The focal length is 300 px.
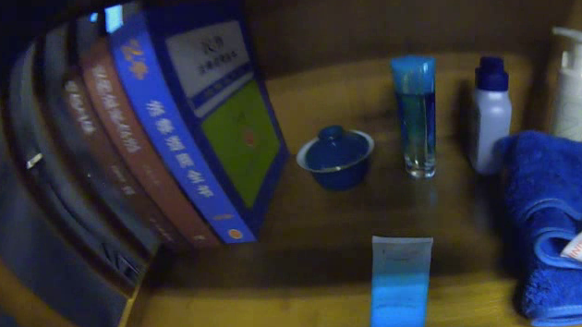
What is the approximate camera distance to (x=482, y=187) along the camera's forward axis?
245mm

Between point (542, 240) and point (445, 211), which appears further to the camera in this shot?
point (445, 211)

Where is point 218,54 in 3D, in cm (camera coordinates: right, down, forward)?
(-8.0, -12.2, 27.3)

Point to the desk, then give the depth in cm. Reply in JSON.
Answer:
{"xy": [253, 323], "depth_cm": 20.3}

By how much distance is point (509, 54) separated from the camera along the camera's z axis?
0.27 meters

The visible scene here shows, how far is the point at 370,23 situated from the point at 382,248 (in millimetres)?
270

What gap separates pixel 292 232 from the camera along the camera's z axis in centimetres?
28.0

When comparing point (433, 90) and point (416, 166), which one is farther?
point (416, 166)

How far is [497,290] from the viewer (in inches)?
5.89

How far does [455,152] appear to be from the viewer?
1.016ft

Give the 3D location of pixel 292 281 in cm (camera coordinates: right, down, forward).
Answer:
(-0.3, 10.6, 22.8)

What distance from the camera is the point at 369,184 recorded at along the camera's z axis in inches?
12.00

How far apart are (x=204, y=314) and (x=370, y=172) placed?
0.771 feet

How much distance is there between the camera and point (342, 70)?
1.108 ft

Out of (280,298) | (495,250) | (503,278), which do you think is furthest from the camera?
(280,298)

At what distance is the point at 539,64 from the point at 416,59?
0.600 feet

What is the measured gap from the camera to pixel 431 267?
0.19 meters

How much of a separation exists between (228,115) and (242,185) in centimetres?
7.8
